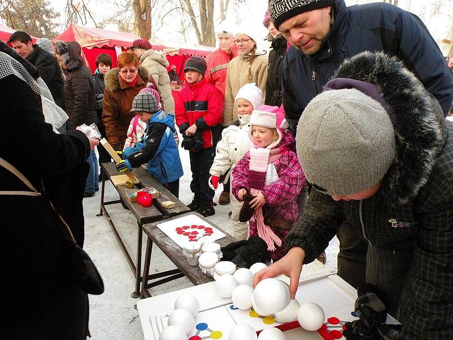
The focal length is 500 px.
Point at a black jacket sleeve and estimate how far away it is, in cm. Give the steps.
Position in the image: (148, 145)
Edge pixels: (133, 167), (164, 124)
Size in the image = sqrt((164 - 133)**2 + (167 - 124)**2) = 53 px
Physical size ~ 31.0 cm
Depth = focal length * physical size / size in the image = 500 * 31.0 / 53 = 292.5 cm
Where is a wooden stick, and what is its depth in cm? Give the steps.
Position in the image: (116, 157)
Edge pixels: (101, 139), (135, 181)
Size in the image = sqrt((135 - 101)**2 + (181 - 139)**2) = 54 px
Physical size ~ 31.1 cm
Depth = focal length * physical size / size in the image = 500 * 31.1 / 54 = 288.0 cm
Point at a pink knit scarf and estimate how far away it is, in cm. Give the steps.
Position in the image: (257, 187)
Edge pixels: (259, 148), (269, 250)
Size in the image = sqrt((269 - 259)**2 + (250 - 148)**2) = 102 px
Physical size ~ 49.7 cm
Depth = focal length * physical size / size in the image = 500 * 49.7 / 102 = 243.6 cm
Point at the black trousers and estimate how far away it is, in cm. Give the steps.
Position in the image: (201, 173)
Edge pixels: (201, 199), (203, 149)
Size in the image = sqrt((203 - 201)**2 + (199 - 149)**2) = 50 px
Physical size ~ 34.4 cm
Depth = focal length * physical size / size in the image = 500 * 34.4 / 50 = 344.0 cm
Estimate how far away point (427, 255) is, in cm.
143.8
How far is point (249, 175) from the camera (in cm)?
243.8
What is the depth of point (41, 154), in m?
1.54
